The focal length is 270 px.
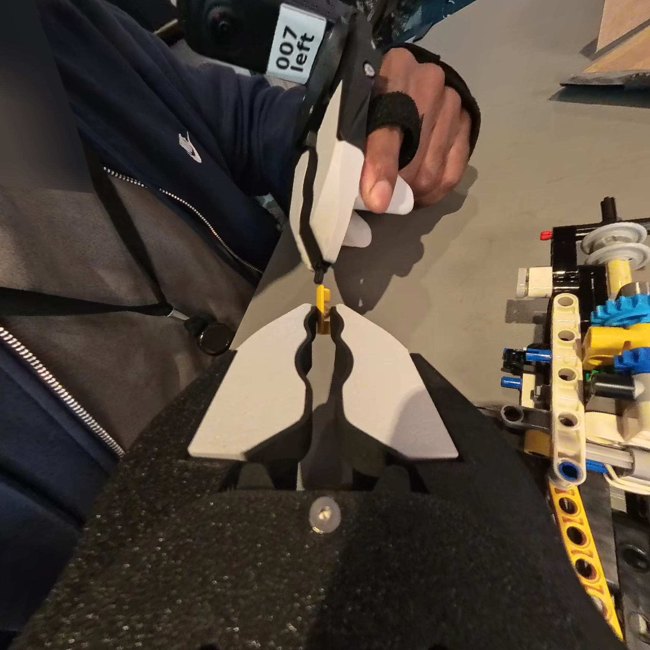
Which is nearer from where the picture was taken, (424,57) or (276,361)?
(276,361)

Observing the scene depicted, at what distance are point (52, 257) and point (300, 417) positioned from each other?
0.677 feet

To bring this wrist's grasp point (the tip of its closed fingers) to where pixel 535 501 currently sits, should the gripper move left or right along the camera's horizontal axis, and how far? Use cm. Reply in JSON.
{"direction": "right", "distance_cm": 4.4}

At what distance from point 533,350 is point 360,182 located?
0.11 m

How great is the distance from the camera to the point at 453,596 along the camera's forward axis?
0.04 metres

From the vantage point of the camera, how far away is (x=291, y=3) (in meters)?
0.15

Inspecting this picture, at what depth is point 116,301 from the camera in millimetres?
199

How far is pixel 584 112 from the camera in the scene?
20.8 centimetres

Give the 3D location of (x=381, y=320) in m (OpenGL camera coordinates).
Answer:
(0.040, 0.003, -0.196)

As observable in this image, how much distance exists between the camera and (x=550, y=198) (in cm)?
18.3

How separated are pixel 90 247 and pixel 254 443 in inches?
8.24

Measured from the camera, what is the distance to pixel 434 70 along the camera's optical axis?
6.36 inches

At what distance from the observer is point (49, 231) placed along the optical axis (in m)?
0.17

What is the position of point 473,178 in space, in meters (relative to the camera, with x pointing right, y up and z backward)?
(0.124, 0.121, -0.226)

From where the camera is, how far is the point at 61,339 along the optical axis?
6.72 inches

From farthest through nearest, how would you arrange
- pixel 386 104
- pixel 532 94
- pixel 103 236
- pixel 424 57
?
pixel 532 94
pixel 103 236
pixel 424 57
pixel 386 104

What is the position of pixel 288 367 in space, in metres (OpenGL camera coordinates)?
(-0.012, -0.014, -0.088)

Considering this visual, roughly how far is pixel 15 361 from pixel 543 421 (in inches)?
10.14

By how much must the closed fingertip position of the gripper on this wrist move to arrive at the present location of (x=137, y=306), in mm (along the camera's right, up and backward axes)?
(-145, 6, -67)

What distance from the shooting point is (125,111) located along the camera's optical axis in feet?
0.73

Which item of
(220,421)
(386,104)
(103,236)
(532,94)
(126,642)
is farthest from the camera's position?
(532,94)

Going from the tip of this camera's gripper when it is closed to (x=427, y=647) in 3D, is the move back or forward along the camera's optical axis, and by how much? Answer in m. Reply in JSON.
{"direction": "back", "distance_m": 0.107}

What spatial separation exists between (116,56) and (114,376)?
0.859 feet

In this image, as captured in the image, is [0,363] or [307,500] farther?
[0,363]

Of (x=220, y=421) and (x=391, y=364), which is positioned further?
(x=391, y=364)

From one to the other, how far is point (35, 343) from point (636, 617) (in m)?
0.28

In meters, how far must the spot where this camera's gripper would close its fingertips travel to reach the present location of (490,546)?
0.11
